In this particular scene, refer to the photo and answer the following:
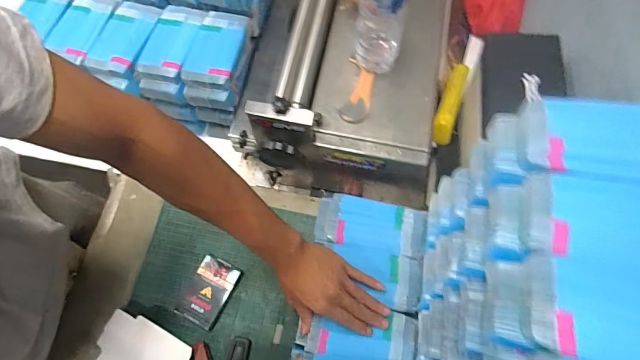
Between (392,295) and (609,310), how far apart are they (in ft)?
1.051

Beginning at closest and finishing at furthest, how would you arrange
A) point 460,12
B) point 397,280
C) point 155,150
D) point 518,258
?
point 518,258
point 155,150
point 397,280
point 460,12

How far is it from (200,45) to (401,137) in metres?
0.381

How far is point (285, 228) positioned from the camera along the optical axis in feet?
1.584

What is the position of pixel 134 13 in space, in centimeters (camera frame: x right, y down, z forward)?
(-32.9, -29.7, 68.2)

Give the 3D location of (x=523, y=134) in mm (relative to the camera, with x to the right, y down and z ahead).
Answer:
(178, -40, 335)

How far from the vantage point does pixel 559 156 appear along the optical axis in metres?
0.307

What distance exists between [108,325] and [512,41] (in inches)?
29.08

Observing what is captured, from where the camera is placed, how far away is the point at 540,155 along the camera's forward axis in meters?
0.307

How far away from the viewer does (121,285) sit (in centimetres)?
59.9

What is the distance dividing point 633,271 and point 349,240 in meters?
0.363

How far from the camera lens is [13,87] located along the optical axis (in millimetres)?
261

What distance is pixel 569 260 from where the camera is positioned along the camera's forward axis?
28.0 centimetres

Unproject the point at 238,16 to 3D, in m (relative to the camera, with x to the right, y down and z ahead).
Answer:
(-0.146, -0.291, 0.682)

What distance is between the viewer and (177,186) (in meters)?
0.377

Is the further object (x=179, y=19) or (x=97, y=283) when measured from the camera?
(x=179, y=19)

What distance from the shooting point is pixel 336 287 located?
50.0cm

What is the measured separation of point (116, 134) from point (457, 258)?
0.363 m

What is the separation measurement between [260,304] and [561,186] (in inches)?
17.81

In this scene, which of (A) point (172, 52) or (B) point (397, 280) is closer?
(B) point (397, 280)

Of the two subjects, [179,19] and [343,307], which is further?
[179,19]

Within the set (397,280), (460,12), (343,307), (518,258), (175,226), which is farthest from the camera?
(460,12)

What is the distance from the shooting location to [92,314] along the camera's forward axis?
58.4 centimetres
